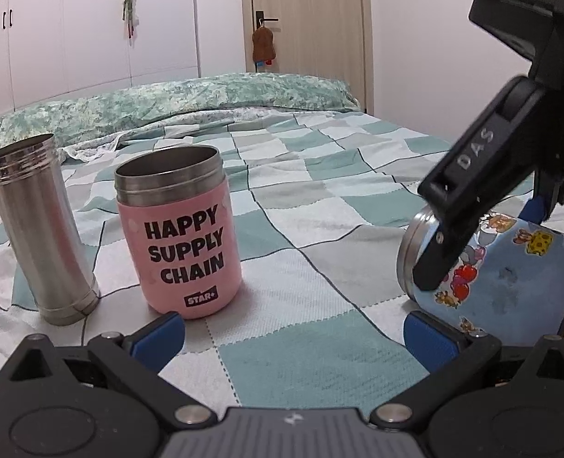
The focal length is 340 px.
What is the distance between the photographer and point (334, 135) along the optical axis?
0.751 meters

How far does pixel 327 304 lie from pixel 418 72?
212.1cm

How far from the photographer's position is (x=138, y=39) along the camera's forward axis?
1.777 m

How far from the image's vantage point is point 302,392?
17.4 centimetres

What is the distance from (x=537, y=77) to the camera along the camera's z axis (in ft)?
0.383

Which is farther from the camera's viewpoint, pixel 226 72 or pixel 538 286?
pixel 226 72

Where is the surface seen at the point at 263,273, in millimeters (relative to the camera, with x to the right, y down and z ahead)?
(-16, 38, 294)

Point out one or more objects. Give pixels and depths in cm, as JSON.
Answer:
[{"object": "plain steel flask", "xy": [39, 226], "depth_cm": 21.1}, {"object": "pink cup", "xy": [182, 240], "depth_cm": 21.3}]

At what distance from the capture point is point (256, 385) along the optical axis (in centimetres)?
18.2

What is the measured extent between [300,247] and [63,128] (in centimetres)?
101.6

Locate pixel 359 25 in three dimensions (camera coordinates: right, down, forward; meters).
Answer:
(0.549, -1.474, 2.140)

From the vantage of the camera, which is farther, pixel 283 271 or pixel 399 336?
pixel 283 271

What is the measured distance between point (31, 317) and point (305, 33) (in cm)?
233.6

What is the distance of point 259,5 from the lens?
190.3cm

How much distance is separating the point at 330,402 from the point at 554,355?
0.406 feet

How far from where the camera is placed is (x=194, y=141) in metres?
0.847

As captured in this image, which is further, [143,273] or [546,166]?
[143,273]

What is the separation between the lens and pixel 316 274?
11.29 inches
